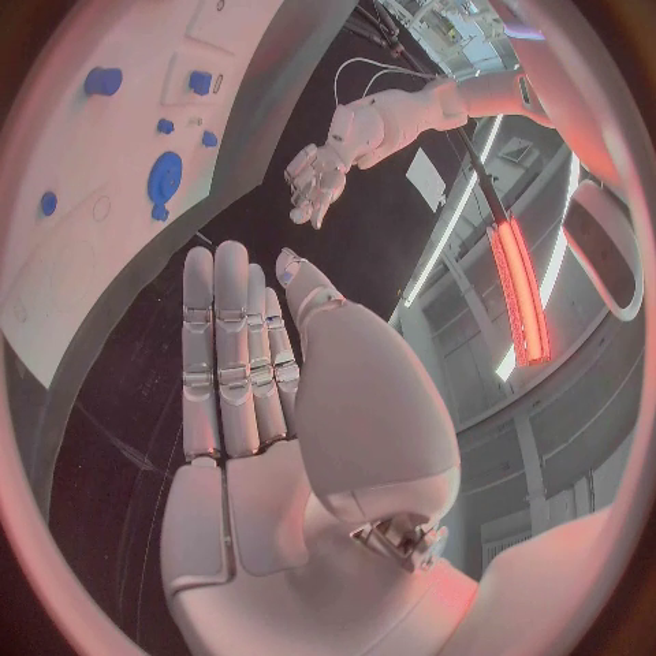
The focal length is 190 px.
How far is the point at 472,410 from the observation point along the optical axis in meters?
1.904

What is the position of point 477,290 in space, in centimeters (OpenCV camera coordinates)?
(231.1, -44.1, 213.7)

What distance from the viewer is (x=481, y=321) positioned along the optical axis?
5.647 feet

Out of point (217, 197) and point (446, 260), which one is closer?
point (217, 197)

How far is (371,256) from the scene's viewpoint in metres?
1.099

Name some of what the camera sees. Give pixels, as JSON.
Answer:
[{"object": "board", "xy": [55, 295]}]

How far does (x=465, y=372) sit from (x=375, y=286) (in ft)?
6.936

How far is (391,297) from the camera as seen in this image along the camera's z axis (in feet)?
4.072

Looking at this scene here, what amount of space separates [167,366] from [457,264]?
3.244m

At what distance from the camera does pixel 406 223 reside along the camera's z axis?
1.048 meters

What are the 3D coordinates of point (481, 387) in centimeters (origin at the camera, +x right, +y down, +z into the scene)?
(215.2, 64.5, 187.9)

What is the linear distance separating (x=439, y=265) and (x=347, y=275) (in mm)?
2487

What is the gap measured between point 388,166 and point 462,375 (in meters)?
2.480

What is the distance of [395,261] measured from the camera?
3.742 ft

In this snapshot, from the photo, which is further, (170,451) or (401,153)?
(401,153)

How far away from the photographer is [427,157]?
2.934 feet

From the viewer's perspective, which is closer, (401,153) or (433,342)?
(401,153)

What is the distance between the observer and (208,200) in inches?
13.37
